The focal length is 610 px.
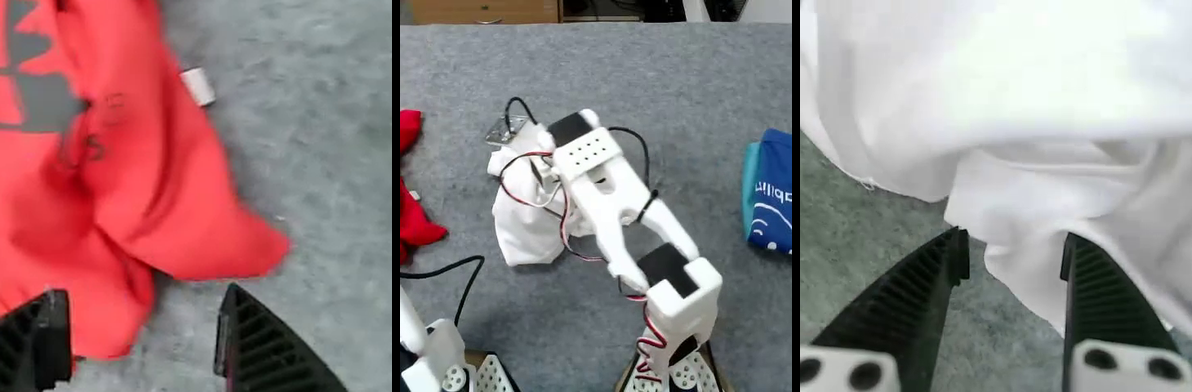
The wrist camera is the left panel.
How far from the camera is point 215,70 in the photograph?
0.244 meters

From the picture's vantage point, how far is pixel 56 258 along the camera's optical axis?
8.28 inches

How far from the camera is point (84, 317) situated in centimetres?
22.1

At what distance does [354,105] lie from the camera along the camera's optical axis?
24.9cm

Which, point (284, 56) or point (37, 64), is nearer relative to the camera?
point (37, 64)

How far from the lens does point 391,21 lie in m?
0.246

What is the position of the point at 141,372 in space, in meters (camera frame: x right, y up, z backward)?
(-0.023, -0.076, -0.264)

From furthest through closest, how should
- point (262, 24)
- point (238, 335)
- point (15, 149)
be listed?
1. point (262, 24)
2. point (15, 149)
3. point (238, 335)

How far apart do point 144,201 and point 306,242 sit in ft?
0.253

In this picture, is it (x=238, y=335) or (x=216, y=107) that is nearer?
(x=238, y=335)

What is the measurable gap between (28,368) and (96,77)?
112mm

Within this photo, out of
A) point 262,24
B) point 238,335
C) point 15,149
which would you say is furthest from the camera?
point 262,24

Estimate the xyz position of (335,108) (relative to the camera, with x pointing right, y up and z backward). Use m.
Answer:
(0.053, 0.033, -0.249)

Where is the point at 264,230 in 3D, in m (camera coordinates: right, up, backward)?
(0.026, -0.013, -0.246)

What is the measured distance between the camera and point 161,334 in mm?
262

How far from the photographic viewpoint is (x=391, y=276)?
0.847 ft

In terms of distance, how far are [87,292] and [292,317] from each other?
0.090 metres

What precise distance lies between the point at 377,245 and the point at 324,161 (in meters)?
0.039

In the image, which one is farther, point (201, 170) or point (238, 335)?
point (201, 170)

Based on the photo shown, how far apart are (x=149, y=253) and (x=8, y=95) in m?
0.077

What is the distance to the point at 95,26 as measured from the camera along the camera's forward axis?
19.5cm

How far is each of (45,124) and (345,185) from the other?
124mm

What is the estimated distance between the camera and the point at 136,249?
224mm
